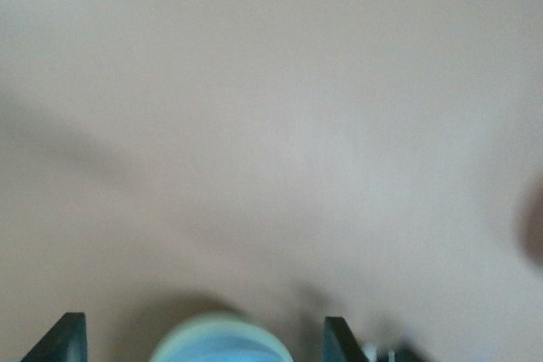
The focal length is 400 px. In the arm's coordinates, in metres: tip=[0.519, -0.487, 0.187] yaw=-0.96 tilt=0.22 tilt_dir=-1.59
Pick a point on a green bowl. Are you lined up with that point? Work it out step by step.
Green bowl: pixel (167, 348)
Where the gripper would land: (178, 212)
Offset right in the picture ~ -0.017 m
Offset up in the picture ~ -0.091 m
Picture right, in the arm's axes = (cos(yaw), sin(yaw)) = (cos(-0.96), sin(-0.96)) = (0.574, -0.819)
Picture up, in the arm's axes = (-sin(yaw), cos(yaw)) = (0.819, 0.574)
Move = offset right * picture right + offset up * picture up = -0.017 * (0.574, -0.819) + (-0.091) * (0.819, 0.574) = (-0.084, -0.038) m
Goal = tip + move = (0.519, -0.487) + (-0.084, -0.038) = (0.435, -0.525) m
Length of the move = sqrt((-0.084)**2 + (-0.038)**2) = 0.092 m
Lined up (within 0.02 m)? 0.092 >= 0.02, so no
